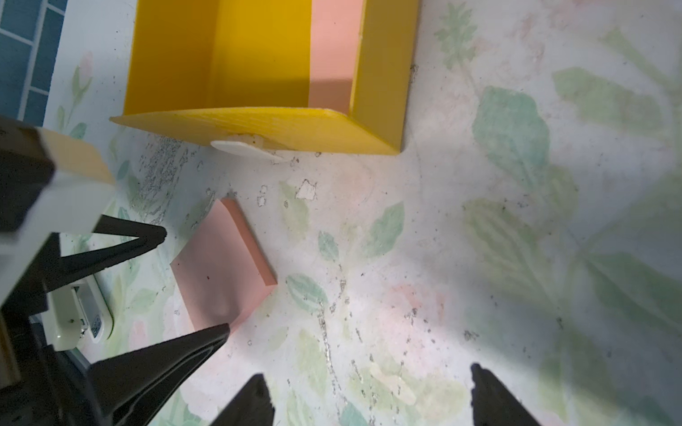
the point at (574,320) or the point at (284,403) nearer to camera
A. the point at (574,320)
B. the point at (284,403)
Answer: A.
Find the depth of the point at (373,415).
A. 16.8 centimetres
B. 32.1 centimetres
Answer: A.
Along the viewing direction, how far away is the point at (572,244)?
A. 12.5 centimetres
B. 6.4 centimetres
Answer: A.
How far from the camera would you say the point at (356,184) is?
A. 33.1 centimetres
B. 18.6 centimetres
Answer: B.
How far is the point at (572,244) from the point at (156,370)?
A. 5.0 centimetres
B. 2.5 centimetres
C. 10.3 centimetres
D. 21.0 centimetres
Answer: D.
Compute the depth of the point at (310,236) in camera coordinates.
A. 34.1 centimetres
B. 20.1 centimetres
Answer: B.
